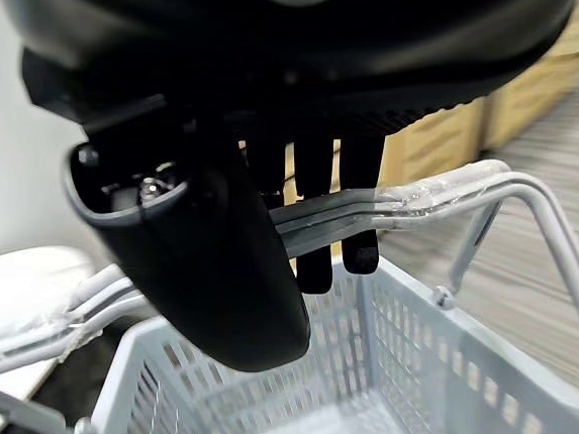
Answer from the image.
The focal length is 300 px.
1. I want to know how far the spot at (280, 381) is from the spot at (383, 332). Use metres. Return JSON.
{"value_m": 0.13}
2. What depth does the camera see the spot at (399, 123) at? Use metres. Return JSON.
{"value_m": 0.08}
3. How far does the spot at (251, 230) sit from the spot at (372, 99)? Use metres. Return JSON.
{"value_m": 0.04}
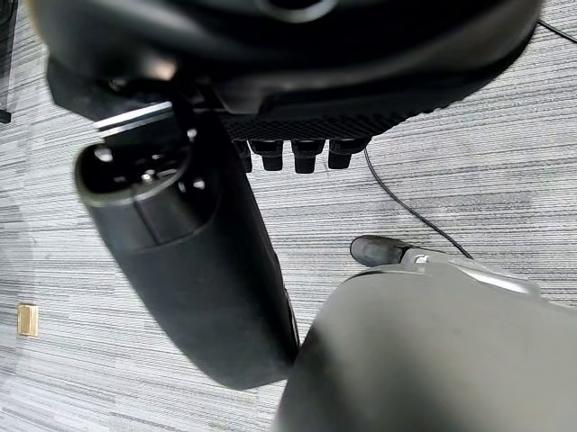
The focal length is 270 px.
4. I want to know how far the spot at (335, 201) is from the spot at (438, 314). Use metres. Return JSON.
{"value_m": 0.53}
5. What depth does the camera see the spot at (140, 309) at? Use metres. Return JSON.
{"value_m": 0.79}
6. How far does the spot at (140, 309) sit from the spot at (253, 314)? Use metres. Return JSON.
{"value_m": 0.86}
